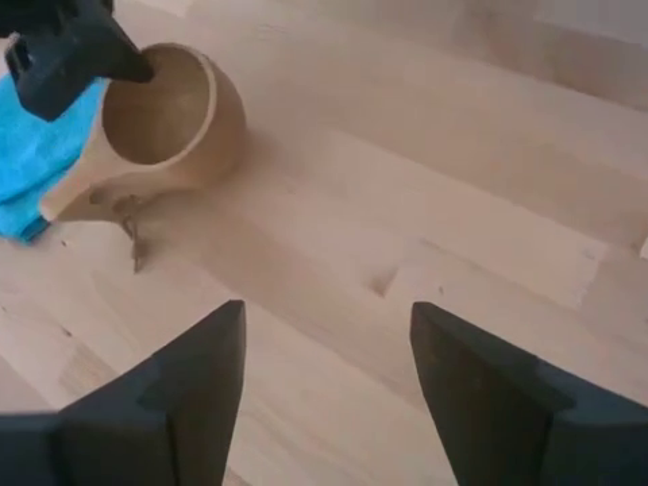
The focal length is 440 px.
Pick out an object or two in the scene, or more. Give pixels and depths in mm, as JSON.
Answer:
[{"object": "small wooden cup", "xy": [168, 124], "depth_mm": 313}]

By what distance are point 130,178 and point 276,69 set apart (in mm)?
158

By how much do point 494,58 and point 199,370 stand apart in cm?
33.3

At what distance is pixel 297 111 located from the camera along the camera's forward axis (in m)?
0.345

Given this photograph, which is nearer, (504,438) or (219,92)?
(504,438)

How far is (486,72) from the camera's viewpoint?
0.323m

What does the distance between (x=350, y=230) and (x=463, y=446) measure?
22.7cm

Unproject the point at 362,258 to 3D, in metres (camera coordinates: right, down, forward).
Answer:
(0.025, 0.010, 0.296)

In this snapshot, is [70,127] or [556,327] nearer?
[556,327]

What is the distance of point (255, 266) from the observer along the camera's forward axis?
0.310 m

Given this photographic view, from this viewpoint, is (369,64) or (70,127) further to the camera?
(70,127)

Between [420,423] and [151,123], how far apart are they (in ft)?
0.879

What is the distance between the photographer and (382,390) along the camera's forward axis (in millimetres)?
267

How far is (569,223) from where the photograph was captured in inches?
10.93

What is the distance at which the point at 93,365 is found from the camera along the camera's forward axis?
1.016 ft

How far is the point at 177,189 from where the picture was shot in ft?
1.132

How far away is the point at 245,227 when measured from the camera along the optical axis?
32.2 cm

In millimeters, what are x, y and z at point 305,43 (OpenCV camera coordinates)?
(-16, -167, 366)
